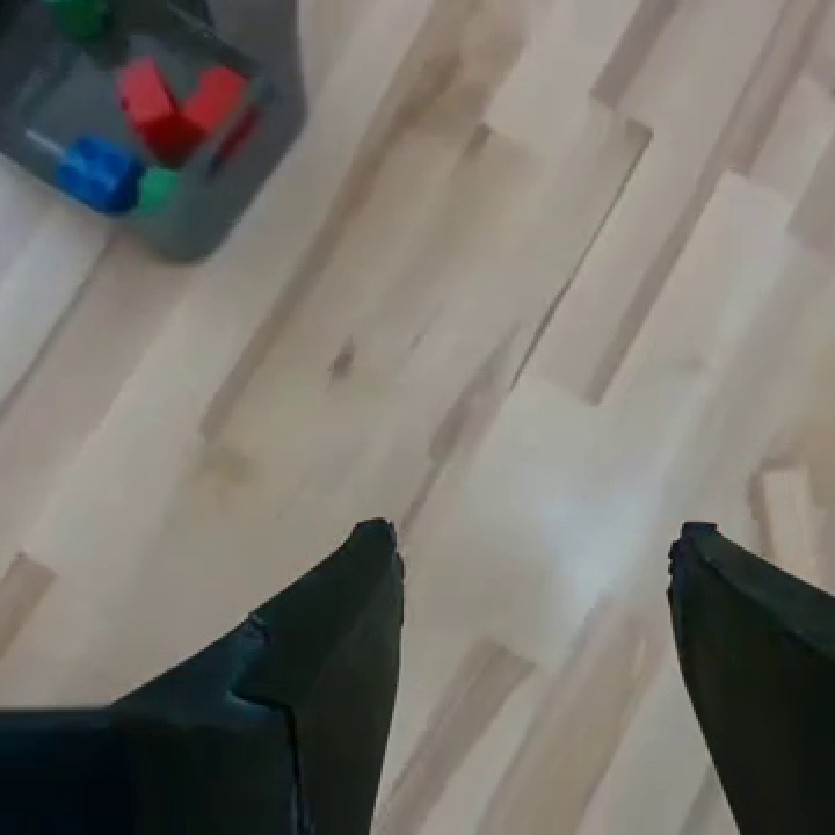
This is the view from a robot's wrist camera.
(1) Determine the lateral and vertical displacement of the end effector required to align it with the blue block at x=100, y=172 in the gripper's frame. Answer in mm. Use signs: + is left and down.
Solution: [200, -46]
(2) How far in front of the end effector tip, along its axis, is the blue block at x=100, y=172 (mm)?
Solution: 305
